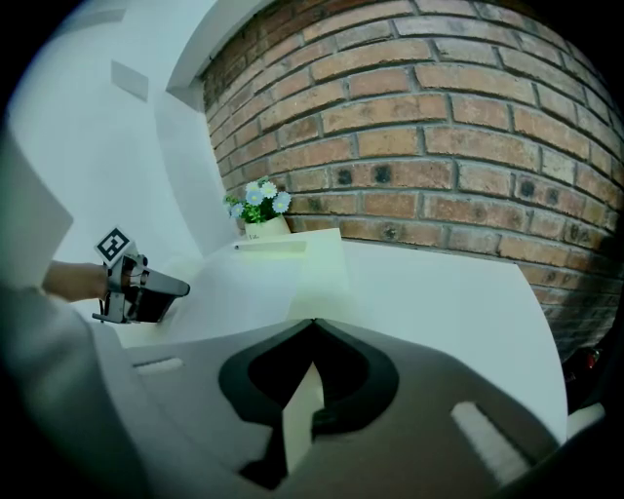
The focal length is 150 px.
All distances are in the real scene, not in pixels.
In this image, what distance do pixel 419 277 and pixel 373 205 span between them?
0.16 m

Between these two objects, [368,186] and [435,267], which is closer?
[435,267]

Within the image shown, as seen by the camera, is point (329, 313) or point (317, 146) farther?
point (317, 146)

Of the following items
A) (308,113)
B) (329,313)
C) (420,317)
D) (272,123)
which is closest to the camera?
(329,313)

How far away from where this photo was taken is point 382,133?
207 mm

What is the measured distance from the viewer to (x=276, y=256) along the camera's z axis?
32.9 cm

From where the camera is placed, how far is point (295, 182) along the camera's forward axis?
0.35 meters

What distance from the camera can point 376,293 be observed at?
207 mm

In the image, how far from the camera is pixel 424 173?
205 mm

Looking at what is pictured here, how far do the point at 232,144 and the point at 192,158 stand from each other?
0.606ft

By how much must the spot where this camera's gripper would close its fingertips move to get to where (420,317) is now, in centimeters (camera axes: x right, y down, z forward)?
(14.3, 3.6, 4.8)

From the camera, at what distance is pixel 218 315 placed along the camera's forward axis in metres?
0.21

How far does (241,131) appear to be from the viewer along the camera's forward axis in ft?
1.15

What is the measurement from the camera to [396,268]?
0.24m

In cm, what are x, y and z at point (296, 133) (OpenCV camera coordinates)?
(-4.0, -25.9, 28.3)

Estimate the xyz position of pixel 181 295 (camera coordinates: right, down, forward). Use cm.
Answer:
(-23.3, 8.5, 20.1)

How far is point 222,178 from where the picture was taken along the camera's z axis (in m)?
0.51

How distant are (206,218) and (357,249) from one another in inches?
22.22

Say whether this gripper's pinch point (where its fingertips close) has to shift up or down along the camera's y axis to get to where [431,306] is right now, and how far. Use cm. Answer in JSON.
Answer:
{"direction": "down", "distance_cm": 2.8}

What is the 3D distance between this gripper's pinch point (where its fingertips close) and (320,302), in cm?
3.8

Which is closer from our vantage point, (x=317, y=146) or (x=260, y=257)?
(x=317, y=146)

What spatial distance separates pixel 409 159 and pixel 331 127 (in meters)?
0.16

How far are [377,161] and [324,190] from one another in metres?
0.13

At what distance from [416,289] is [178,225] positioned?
2.301ft

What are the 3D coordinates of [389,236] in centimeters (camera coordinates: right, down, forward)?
(16.2, -2.4, 29.8)

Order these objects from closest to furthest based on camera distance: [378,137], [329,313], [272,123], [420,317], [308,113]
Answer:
[329,313]
[420,317]
[378,137]
[308,113]
[272,123]

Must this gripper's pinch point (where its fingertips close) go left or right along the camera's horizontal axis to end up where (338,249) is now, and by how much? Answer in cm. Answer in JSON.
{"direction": "right", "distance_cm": 4.2}
